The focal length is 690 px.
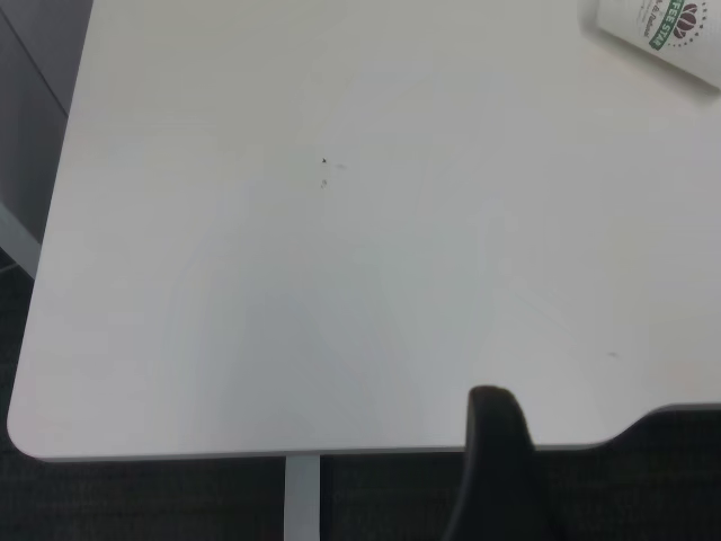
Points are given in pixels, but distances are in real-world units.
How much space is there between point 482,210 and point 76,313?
32.1cm

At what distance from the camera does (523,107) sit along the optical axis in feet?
1.945

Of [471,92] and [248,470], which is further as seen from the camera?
[248,470]

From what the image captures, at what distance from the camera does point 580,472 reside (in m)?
1.335

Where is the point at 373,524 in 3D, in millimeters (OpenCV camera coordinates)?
(10, 460, 1296)

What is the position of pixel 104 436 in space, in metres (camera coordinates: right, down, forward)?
(-0.182, 0.109, 0.479)

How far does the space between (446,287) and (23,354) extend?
1.031 feet

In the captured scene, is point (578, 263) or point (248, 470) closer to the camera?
point (578, 263)

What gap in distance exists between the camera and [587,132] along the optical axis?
0.580 metres

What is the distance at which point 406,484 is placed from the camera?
132.5cm

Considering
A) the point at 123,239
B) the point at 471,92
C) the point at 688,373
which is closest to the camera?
the point at 688,373

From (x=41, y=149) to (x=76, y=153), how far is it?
19.0cm

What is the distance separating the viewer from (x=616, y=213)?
1.788 feet

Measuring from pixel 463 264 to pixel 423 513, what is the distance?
0.896 metres

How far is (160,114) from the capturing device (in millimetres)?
599

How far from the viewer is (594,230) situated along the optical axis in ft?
1.769

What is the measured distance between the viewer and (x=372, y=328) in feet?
1.667

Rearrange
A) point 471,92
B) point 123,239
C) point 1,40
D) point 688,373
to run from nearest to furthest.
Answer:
point 688,373 → point 123,239 → point 471,92 → point 1,40

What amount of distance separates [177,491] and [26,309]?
1.802 feet

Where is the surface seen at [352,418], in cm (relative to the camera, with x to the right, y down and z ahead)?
(-1.1, 9.7, 48.0)

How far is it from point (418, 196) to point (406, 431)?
0.191 m

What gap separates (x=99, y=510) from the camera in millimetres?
1323
